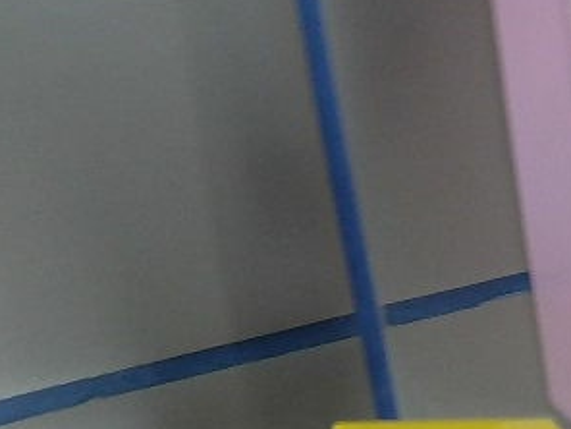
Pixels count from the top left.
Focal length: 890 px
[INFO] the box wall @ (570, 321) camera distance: 34.7 cm
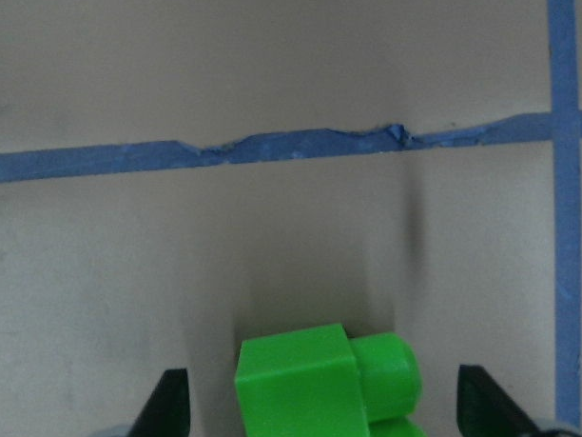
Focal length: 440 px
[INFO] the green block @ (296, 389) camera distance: 13.5 cm
